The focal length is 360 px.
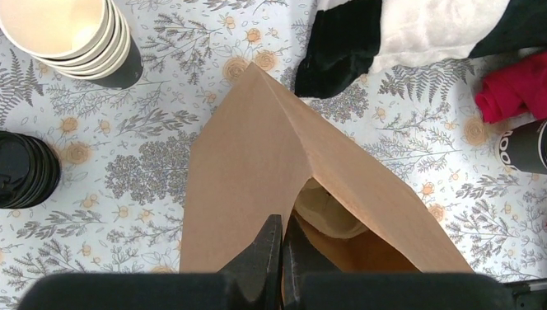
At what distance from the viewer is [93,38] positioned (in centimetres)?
32.1

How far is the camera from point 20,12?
0.313 m

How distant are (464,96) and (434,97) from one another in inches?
1.90

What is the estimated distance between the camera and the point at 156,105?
49.1 cm

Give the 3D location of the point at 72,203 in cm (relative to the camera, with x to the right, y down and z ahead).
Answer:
(-26.5, 6.4, 47.5)

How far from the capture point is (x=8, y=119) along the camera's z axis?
1.560 feet

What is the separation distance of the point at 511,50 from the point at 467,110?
0.106 m

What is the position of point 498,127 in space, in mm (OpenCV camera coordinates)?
(346, -43, 527)

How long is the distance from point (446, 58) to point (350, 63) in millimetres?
150

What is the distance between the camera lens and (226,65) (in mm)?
501

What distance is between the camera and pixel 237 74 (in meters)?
0.501

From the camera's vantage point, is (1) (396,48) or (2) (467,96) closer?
(1) (396,48)

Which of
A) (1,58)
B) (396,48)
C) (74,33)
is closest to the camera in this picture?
(74,33)

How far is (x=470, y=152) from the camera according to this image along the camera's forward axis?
1.711ft

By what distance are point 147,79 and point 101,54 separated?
0.144 metres

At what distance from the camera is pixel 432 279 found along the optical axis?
3.3 cm

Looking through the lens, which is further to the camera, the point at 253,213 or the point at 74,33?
the point at 74,33
